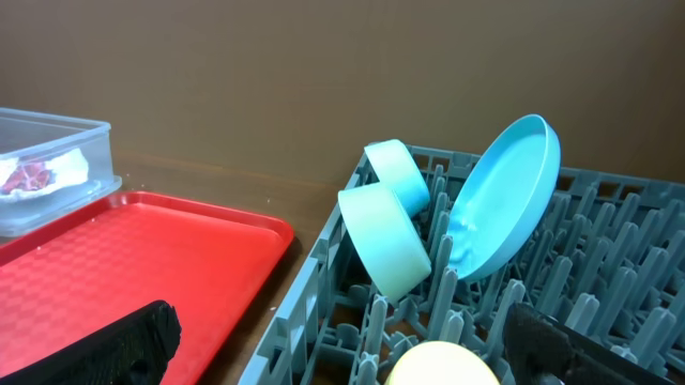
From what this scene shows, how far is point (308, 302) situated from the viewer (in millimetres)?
265

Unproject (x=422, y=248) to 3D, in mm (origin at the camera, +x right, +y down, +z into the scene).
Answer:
(71, 49, 298)

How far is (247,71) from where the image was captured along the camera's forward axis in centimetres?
59.9

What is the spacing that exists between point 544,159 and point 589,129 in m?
0.316

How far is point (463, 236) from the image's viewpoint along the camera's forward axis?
0.416 meters

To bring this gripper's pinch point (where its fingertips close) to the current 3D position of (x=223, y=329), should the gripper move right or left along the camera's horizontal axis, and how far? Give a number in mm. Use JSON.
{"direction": "left", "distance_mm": 108}

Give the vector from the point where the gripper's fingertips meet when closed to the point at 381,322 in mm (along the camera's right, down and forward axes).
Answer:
(31, 59, 155)

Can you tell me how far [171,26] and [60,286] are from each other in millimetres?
454

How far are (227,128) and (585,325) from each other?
0.602 metres

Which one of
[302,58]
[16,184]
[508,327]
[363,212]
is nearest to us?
[508,327]

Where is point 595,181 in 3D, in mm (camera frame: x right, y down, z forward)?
(387, -16, 518)

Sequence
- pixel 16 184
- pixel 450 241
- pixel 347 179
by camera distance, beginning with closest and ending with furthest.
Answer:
pixel 450 241 < pixel 16 184 < pixel 347 179

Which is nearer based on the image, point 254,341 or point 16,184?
point 254,341

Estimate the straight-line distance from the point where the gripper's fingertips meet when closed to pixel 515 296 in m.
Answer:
0.232

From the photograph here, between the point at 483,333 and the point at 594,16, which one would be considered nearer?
the point at 483,333

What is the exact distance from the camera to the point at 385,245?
28.3 centimetres

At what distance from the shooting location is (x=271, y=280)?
395mm

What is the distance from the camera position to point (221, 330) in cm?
32.3

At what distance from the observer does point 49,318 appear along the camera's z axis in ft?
1.051

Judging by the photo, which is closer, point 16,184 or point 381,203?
point 381,203

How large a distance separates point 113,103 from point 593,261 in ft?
2.712

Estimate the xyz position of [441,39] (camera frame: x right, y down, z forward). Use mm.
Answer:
(152, -227, 512)

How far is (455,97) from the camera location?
541mm

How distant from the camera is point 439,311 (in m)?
0.295

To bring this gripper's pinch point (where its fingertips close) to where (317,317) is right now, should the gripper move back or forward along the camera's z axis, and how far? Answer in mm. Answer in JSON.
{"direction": "forward", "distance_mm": 195}

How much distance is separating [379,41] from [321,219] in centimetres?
28.8

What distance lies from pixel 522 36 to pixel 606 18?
0.100m
